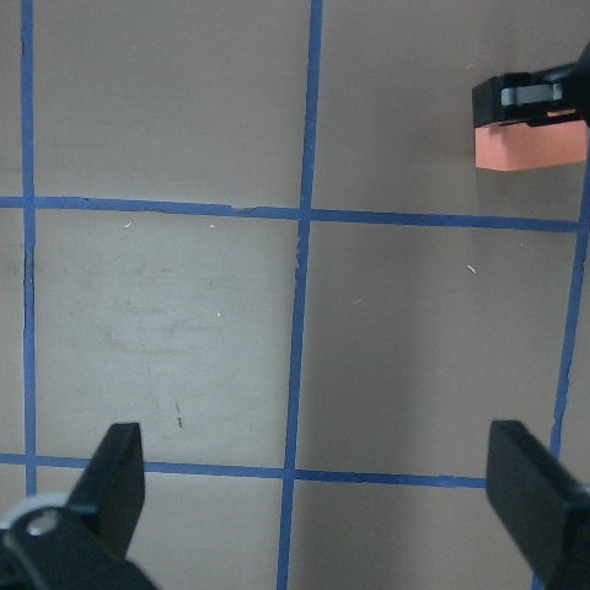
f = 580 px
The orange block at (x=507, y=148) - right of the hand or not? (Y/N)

Y

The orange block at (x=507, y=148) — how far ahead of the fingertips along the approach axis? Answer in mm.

295 mm

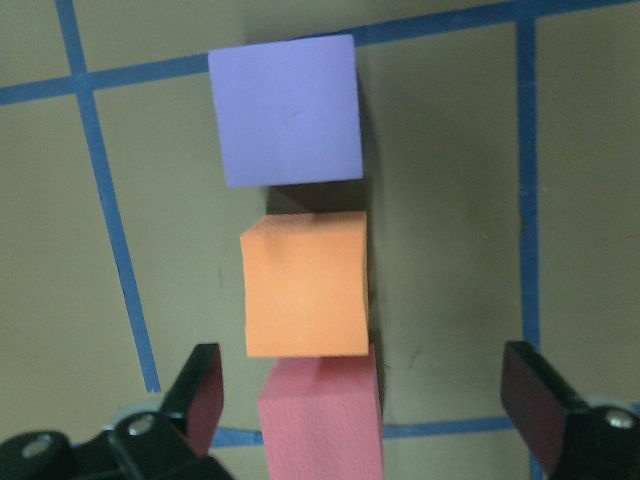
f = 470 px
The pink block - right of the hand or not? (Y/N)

N

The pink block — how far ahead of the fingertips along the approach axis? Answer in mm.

65 mm

